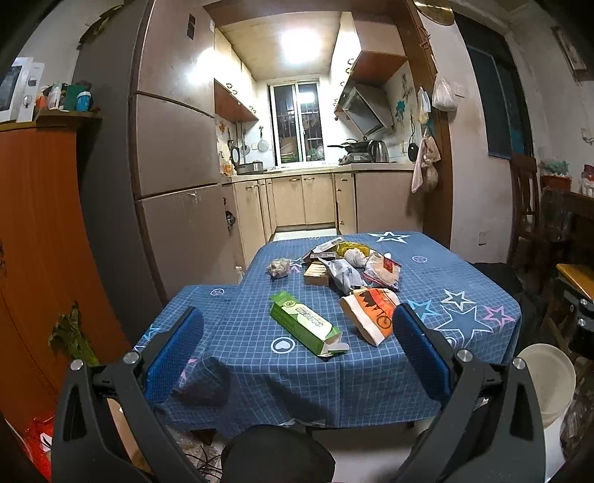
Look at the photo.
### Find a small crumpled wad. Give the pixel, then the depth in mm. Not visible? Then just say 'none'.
column 279, row 266, 536mm

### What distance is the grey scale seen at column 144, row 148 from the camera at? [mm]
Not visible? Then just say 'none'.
none

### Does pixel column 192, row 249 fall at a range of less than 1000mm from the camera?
yes

